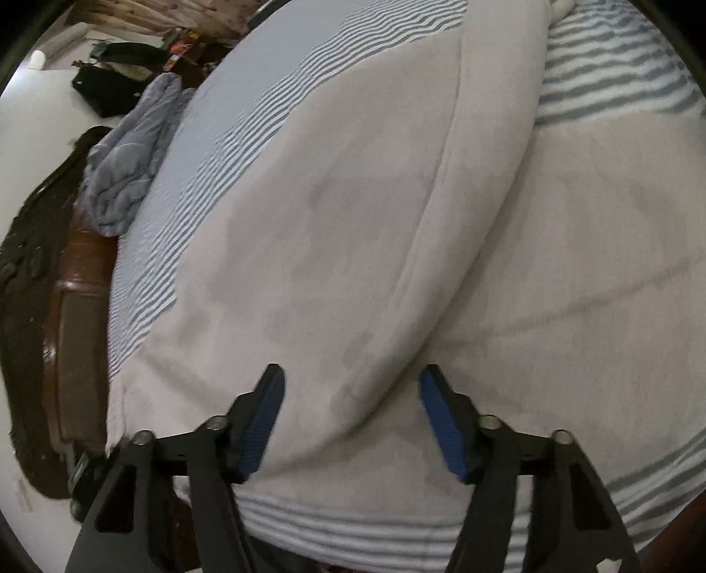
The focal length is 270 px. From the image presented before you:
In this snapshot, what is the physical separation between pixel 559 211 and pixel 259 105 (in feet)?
1.205

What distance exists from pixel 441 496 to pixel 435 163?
0.555 feet

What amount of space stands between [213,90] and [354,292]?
0.840 meters

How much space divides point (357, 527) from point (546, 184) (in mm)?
217

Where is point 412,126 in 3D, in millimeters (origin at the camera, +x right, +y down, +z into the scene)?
(37, -103, 136)

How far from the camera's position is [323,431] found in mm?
141

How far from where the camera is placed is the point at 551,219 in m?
0.093

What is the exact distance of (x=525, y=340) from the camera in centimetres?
9.5

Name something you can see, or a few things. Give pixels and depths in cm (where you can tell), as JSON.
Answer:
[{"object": "pants", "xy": [397, 264], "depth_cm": 13.1}, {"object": "crumpled grey cloth", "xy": [123, 176]}]

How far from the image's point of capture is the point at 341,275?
14.9 cm

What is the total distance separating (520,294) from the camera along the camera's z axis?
99 mm

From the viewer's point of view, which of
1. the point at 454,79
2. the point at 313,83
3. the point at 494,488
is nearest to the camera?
the point at 494,488

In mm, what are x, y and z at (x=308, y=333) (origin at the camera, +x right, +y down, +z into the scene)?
(-25, 21, 157)

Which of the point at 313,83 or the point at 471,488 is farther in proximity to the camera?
the point at 313,83

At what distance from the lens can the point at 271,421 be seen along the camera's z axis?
0.306 feet

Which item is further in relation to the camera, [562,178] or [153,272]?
[153,272]

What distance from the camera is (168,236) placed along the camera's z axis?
383 millimetres

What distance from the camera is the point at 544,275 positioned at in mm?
93
